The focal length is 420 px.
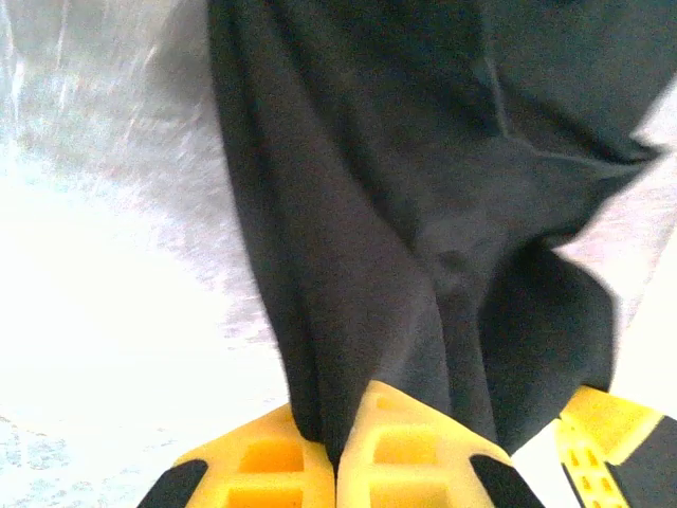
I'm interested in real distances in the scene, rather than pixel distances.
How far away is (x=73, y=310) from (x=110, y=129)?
0.061 metres

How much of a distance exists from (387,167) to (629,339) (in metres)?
0.456

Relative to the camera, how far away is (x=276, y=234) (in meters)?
0.126

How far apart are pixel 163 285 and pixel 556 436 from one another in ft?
0.675

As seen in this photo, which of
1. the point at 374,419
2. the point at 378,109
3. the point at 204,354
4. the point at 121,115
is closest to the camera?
the point at 374,419

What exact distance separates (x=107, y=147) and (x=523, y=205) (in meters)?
0.198

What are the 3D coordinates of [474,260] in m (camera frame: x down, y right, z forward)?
(0.003, 0.074, 0.218)

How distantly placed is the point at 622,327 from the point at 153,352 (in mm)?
488

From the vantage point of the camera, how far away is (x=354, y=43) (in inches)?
5.11

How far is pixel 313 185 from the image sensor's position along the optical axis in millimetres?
129

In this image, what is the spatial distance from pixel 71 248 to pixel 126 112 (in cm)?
4.4

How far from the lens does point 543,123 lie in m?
0.205

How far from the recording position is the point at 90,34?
0.339 ft

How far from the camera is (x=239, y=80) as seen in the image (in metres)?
0.117

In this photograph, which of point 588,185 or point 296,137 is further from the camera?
point 588,185

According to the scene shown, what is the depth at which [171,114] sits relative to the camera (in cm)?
12.2

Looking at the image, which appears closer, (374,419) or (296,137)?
(374,419)

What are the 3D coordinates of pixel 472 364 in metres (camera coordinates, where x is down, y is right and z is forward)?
(0.054, 0.069, 0.205)

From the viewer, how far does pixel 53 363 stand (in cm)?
14.0

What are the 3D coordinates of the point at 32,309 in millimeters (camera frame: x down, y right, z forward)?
(17, -93, 128)

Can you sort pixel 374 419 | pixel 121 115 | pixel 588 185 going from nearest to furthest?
pixel 374 419
pixel 121 115
pixel 588 185

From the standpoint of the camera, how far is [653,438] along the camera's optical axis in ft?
0.590

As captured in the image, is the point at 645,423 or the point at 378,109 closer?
the point at 378,109
